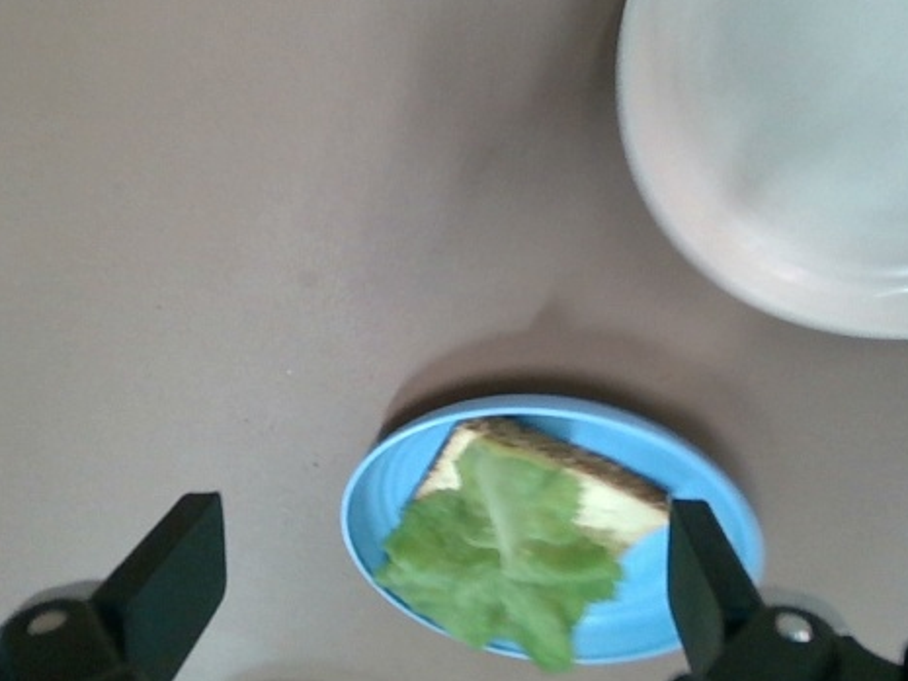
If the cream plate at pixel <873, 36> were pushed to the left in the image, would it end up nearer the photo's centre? yes
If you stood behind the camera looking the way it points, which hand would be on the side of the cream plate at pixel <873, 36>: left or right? right
